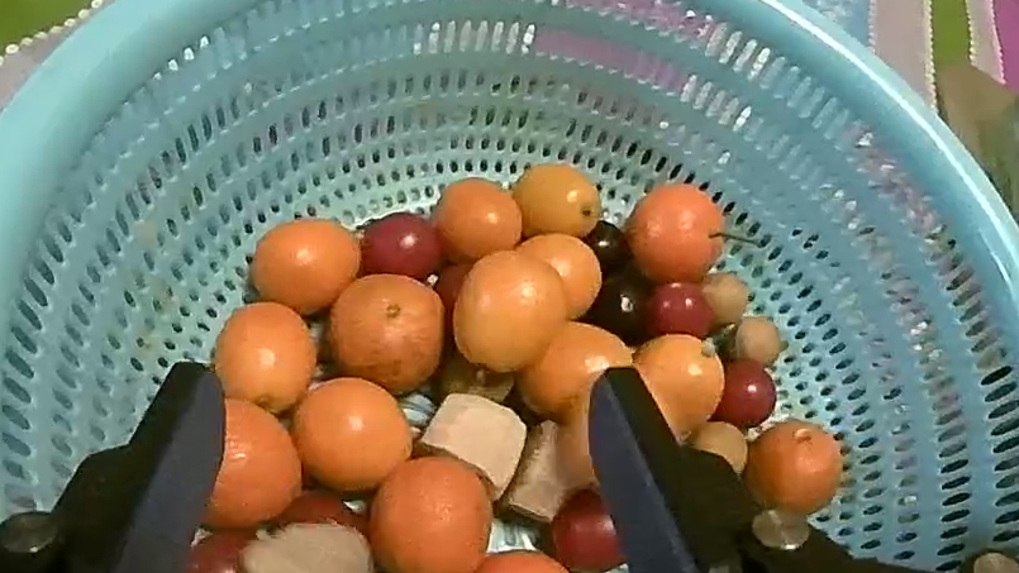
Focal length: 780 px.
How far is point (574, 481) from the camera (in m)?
0.236
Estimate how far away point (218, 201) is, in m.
0.264
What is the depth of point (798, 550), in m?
0.071
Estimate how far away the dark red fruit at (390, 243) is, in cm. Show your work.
Physical size ≈ 3.0 cm
Opposite edges: (361, 240), (442, 250)
Apparent size = √((442 - 361)² + (250 - 240)²) = 82 px
Depth = focal length × physical size / apparent size = 780 × 3.0 / 82 = 28.5 cm
